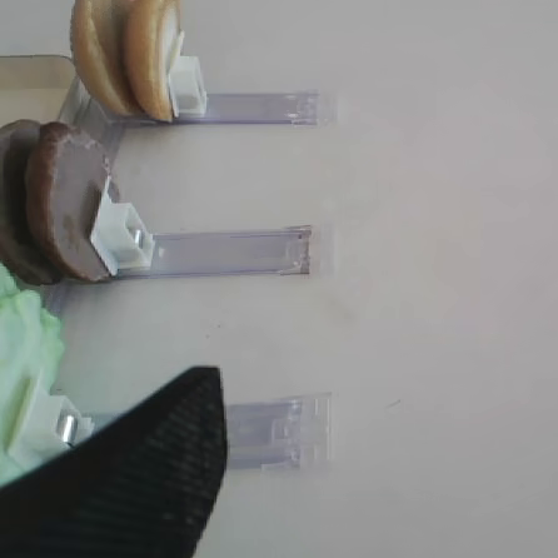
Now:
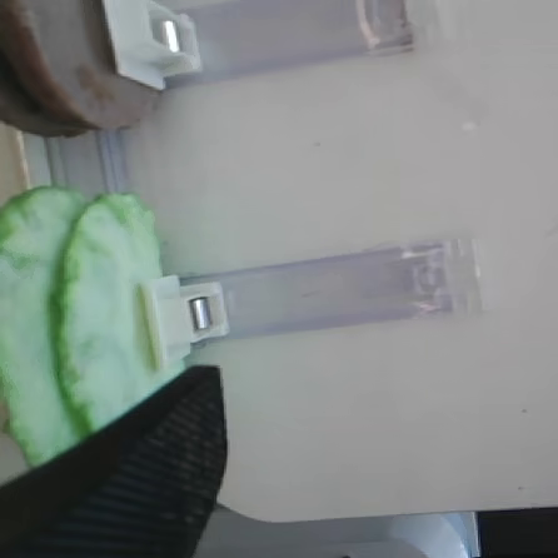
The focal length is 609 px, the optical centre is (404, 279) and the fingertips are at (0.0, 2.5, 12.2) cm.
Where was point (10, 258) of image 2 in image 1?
out of view
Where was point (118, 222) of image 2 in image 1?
[39, 316]
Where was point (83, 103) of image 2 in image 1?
[59, 234]
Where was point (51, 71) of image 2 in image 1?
[50, 203]
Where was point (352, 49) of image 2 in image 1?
[266, 269]
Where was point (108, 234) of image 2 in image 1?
[29, 315]
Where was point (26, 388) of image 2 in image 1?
out of view
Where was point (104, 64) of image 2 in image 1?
[83, 228]
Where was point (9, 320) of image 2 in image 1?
out of view
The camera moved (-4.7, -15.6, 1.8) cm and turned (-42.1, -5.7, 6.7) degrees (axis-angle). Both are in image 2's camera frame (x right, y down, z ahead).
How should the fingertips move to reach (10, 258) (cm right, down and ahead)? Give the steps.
Same point in image 1: out of view, so can't triangulate
Depth by eye ≈ 18.9 cm
Right of the camera = (x - centre x) × depth / focal length = (10 - 404) × 18.9 / 609 = -12.2 cm
Down from the camera = (y - centre y) × depth / focal length = (258 - 279) × 18.9 / 609 = -0.7 cm
Offset = (right, down, depth) - fingertips = (-12.2, -0.7, 18.9) - (0.0, 2.5, 12.2) = (-12.2, -3.2, 6.7) cm
Would the fingertips close on that exact spot? no
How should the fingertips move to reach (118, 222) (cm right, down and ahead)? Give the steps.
Same point in image 1: (39, 316)
Lens distortion: small
Without the rotation = (39, 316) rotated by (42.1, 5.7, -6.7) degrees = (24, -137)
Disparity in y = -137 - 222 = -359 px
Pixels from centre = -137 - 279 = -416 px
Depth = (focal length × move down - pixels from centre × move ahead) / disparity = (609 × (-15.6) - (-416) × 1.8) / (-359) = (-9500.4 - (-748.8)) / (-359) = -8751.6 / (-359) = 24.4 cm
Right of the camera ≈ -11.3 cm
Down from the camera ≈ -2.3 cm
Offset = (right, down, depth) - fingertips = (-11.3, -2.3, 24.4) - (0.0, 2.5, 12.2) = (-11.3, -4.8, 12.2) cm
Would the fingertips close on that exact spot? no
